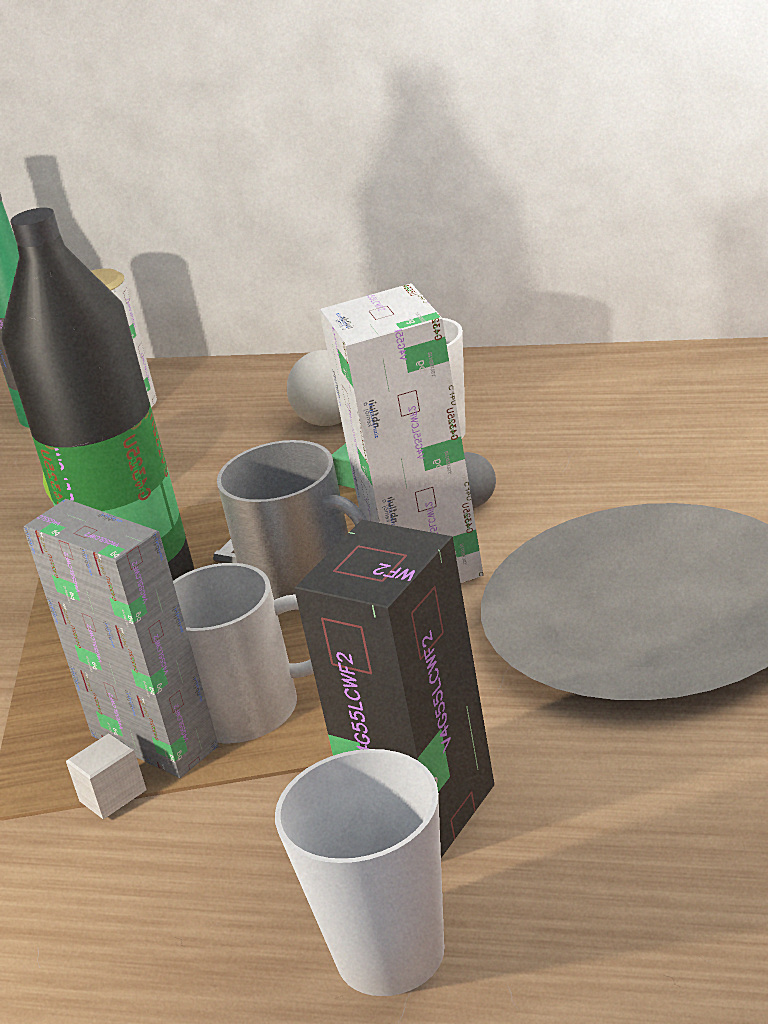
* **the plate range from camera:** 46 inches
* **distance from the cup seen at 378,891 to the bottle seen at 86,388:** 18 inches
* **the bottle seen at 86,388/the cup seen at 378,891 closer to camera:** the cup
